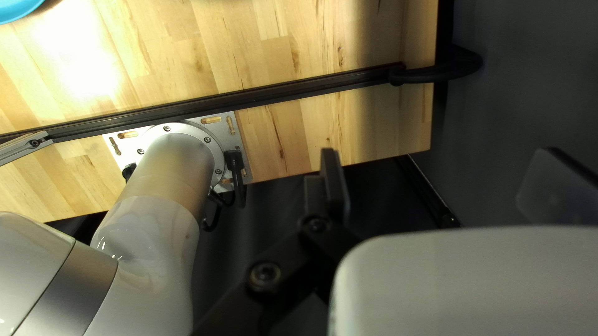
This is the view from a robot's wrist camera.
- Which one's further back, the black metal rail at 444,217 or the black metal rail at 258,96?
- The black metal rail at 444,217
